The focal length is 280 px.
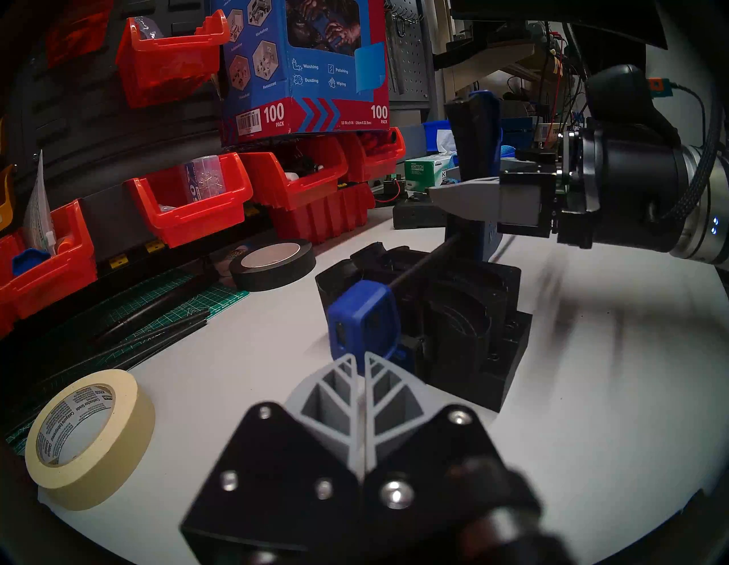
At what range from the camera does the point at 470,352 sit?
13.7 centimetres

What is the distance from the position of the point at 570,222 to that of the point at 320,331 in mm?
192

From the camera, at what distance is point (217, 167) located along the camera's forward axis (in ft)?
0.905

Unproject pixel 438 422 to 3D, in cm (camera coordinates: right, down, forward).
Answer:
(2.1, 3.8, 7.3)

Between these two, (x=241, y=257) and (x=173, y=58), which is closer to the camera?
(x=173, y=58)

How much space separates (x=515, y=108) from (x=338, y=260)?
1178 mm

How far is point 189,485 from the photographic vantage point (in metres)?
0.127

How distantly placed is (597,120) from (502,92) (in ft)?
5.884

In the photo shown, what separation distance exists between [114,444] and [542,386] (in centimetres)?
25.3

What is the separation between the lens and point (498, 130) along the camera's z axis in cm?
18.4

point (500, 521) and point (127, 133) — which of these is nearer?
point (500, 521)

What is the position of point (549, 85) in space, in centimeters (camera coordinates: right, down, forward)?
(95.0, -101.8, 118.8)

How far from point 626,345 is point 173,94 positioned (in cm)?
52.4

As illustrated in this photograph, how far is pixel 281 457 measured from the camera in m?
0.063

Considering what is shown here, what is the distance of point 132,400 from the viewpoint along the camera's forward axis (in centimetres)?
15.5

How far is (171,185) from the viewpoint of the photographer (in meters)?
0.337

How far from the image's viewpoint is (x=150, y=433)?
0.515ft

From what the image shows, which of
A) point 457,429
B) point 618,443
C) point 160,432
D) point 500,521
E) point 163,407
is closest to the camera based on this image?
point 500,521

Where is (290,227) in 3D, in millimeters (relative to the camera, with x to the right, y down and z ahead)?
(-111, -87, 418)

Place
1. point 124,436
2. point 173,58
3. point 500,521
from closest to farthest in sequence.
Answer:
point 500,521
point 124,436
point 173,58

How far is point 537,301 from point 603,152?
13.0cm

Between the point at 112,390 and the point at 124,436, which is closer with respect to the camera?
the point at 124,436

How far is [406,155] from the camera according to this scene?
698 mm
